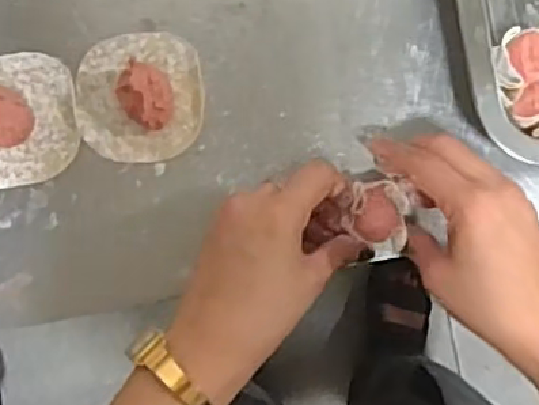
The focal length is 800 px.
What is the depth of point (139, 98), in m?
0.46
